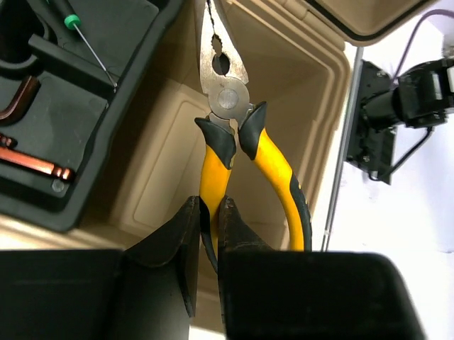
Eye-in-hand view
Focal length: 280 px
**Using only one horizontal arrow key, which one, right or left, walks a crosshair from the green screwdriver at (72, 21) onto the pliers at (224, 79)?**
right

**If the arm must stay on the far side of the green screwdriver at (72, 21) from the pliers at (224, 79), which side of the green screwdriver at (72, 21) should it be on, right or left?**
left

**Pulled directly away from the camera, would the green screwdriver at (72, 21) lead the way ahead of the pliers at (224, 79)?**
yes

